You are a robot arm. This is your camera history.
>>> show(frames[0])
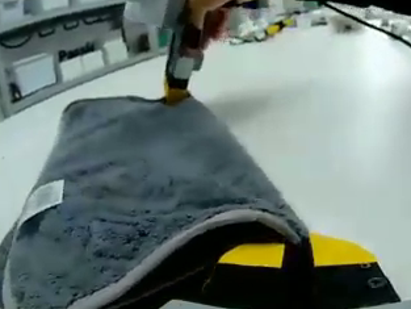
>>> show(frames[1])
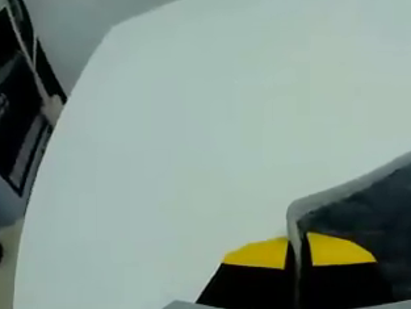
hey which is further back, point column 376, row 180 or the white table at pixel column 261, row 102 white table at pixel column 261, row 102
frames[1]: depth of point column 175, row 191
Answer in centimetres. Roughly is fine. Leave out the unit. 18
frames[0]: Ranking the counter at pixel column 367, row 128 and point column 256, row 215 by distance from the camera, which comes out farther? counter at pixel column 367, row 128
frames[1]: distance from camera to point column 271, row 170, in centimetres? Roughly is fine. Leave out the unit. 16
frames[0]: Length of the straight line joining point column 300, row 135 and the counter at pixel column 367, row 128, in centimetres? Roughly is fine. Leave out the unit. 6
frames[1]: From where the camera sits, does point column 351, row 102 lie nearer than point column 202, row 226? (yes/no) No
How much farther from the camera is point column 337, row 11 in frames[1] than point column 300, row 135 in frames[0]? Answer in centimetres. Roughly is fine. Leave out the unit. 7
